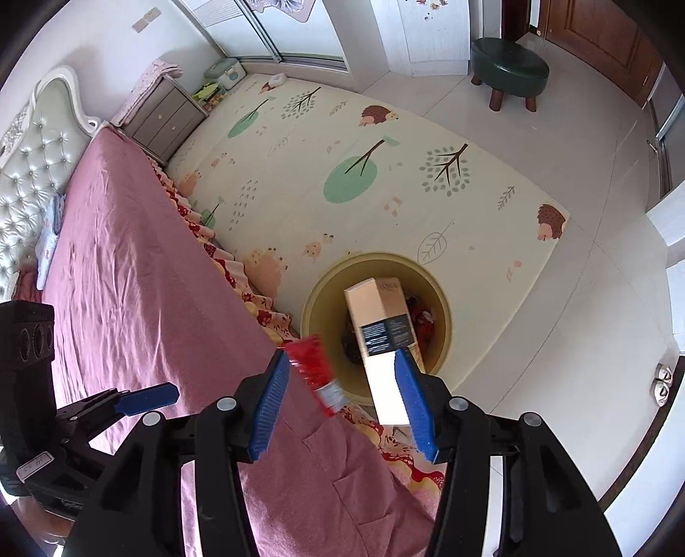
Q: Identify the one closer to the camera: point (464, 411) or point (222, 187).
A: Point (464, 411)
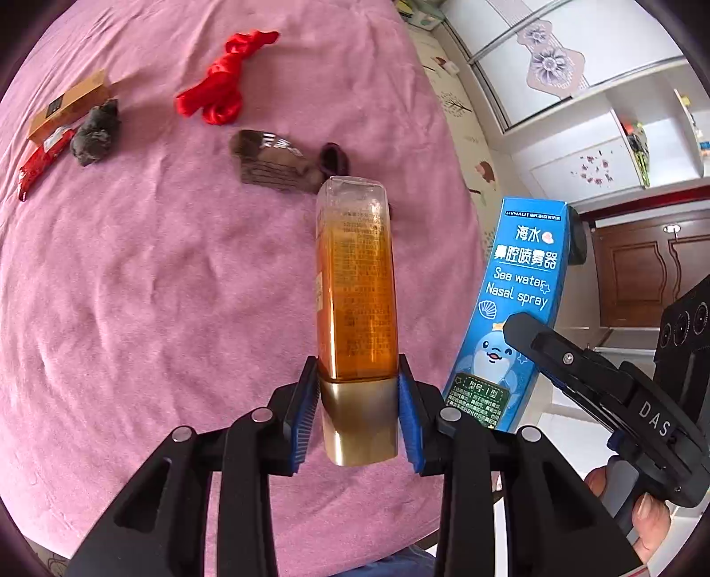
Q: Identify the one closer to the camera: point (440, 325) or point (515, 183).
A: Point (440, 325)
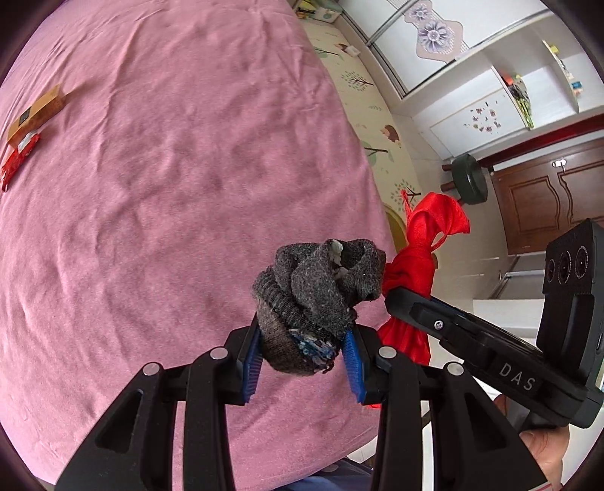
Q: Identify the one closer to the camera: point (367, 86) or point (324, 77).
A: Point (324, 77)
